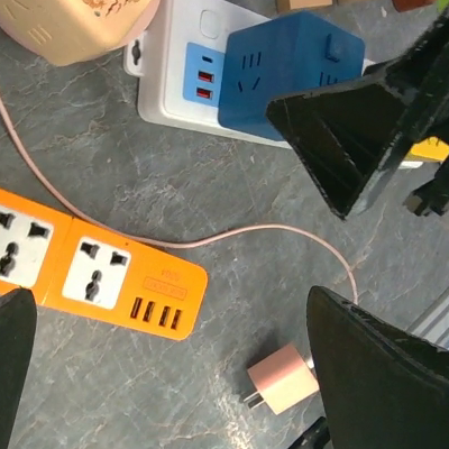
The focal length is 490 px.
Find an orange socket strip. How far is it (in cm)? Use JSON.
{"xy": [10, 245], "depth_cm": 24.1}
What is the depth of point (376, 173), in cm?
20.1
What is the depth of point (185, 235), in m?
0.339
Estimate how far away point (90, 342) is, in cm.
30.4
